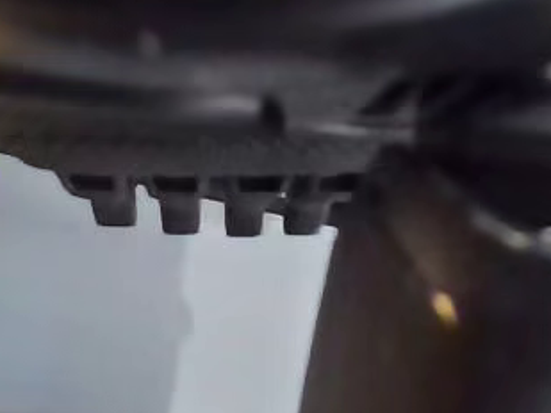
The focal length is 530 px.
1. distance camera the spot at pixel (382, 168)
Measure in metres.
approx. 0.064 m
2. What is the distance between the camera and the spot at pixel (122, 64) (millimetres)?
approx. 50 mm
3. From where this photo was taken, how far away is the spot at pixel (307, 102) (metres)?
approx. 0.058 m
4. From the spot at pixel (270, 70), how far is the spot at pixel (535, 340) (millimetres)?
approx. 33 mm
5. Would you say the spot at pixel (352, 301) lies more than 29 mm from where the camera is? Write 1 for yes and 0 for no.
1
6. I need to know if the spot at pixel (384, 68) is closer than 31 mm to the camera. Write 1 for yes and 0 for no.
0
